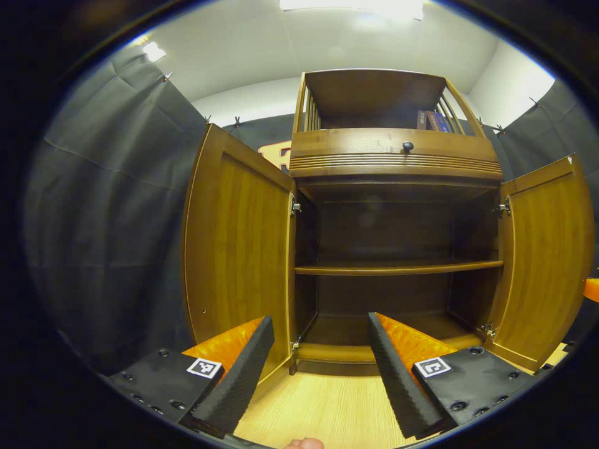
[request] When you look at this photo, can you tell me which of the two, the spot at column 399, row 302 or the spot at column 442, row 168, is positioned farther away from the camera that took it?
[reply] The spot at column 399, row 302.
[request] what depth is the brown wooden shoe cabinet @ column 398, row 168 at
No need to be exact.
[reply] 39 cm.
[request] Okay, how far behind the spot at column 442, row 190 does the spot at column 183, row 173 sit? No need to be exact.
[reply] 46 cm.
